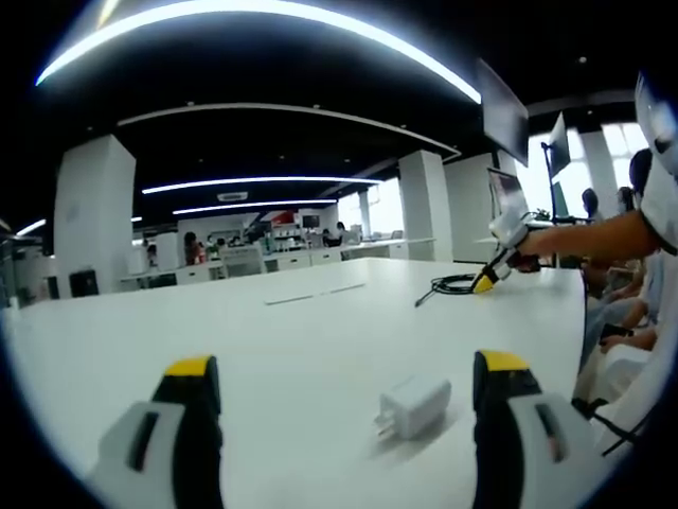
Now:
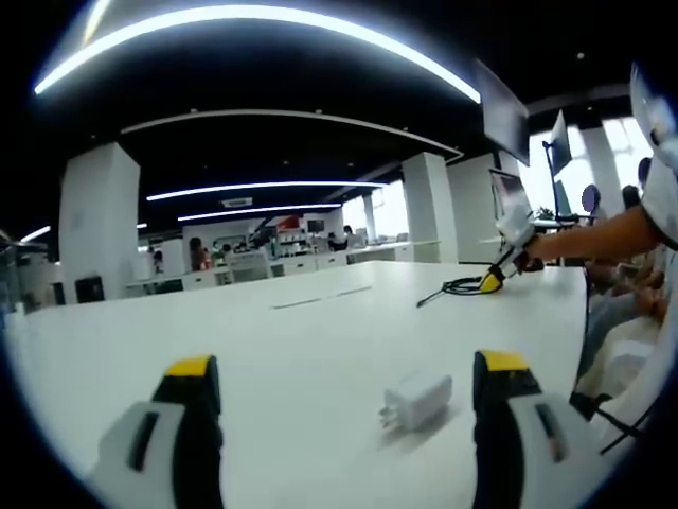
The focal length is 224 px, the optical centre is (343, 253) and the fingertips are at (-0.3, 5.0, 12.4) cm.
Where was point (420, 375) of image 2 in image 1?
[416, 380]
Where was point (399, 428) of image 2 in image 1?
[395, 436]
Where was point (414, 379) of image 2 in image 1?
[410, 384]
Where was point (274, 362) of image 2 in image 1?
[267, 362]
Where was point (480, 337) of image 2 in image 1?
[477, 338]
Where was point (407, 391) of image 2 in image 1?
[403, 398]
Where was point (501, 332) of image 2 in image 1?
[498, 333]
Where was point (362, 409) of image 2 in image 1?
[359, 413]
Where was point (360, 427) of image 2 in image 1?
[356, 432]
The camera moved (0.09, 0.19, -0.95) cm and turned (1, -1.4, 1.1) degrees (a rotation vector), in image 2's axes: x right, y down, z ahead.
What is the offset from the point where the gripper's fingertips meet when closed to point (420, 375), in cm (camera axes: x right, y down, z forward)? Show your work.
Same point in image 1: (416, 380)
Lens distortion: too large to triangulate
Depth by eye ≈ 14.7 cm
Right of the camera ≈ 6.0 cm
Down from the camera ≈ 9.4 cm
From the fingertips = (right, down, depth) − fingertips = (6.0, 9.4, 14.7) − (-0.3, 5.0, 12.4) = (6.3, 4.4, 2.3) cm
Is that point where the fingertips would close? no
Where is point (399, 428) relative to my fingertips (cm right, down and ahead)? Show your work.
Same point in image 1: (395, 436)
Lens distortion: too large to triangulate
Depth by eye ≈ 12.9 cm
Right of the camera ≈ 4.4 cm
Down from the camera ≈ 13.5 cm
From the fingertips = (right, down, depth) − fingertips = (4.4, 13.5, 12.9) − (-0.3, 5.0, 12.4) = (4.7, 8.5, 0.5) cm
Is that point where the fingertips would close? no
